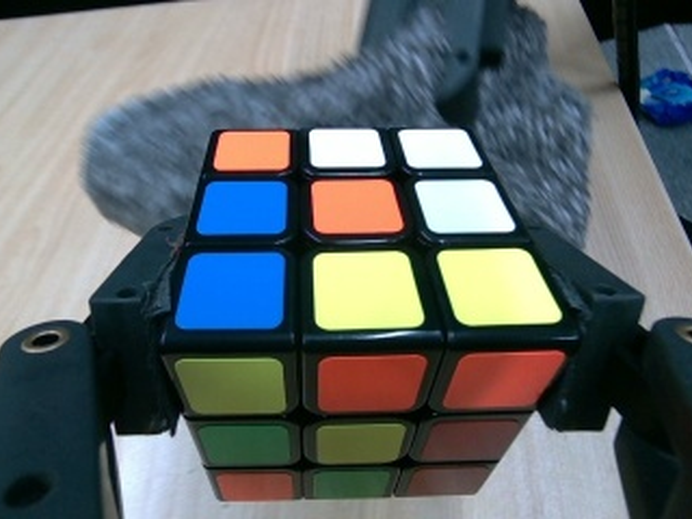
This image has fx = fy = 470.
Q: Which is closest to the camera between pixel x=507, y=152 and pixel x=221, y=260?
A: Pixel x=221, y=260
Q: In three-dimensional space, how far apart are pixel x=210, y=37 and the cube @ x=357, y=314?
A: 408 mm
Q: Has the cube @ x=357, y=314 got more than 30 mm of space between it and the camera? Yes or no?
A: Yes
